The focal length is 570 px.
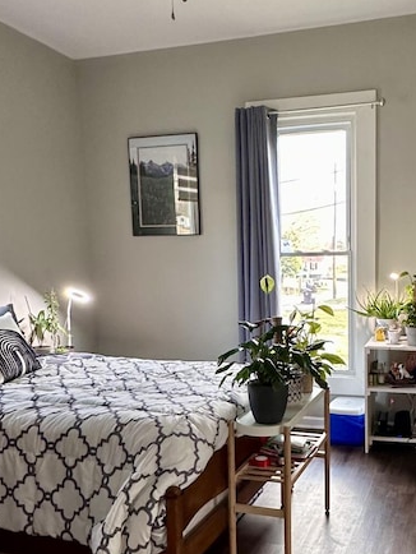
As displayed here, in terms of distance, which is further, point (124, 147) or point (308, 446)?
point (124, 147)

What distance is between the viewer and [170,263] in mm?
4882

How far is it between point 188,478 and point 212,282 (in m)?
2.73

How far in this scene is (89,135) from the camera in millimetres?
5114

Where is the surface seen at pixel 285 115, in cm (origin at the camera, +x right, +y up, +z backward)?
(60, 121, -442)

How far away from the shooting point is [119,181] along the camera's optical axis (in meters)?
5.03

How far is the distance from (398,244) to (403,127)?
83 cm

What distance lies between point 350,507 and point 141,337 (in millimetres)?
2564

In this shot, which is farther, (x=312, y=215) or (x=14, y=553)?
(x=312, y=215)

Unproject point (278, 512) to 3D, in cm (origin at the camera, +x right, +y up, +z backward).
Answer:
(29, -99, -228)

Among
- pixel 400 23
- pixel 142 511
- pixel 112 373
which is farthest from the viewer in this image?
pixel 400 23

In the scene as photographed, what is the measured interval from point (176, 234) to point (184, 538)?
2992mm

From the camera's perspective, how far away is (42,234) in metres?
4.60

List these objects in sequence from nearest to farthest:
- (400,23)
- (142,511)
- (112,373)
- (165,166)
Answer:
(142,511) < (112,373) < (400,23) < (165,166)

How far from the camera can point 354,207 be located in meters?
4.23

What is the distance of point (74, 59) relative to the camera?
510 centimetres

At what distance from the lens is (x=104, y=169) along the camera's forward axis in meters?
5.08

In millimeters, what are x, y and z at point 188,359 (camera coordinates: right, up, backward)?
(-158, -707, -4848)

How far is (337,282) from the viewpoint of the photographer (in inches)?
171

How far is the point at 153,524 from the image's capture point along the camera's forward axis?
2.01 metres

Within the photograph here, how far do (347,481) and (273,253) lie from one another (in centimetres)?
181

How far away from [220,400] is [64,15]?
304 cm

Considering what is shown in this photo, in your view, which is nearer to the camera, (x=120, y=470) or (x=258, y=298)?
(x=120, y=470)
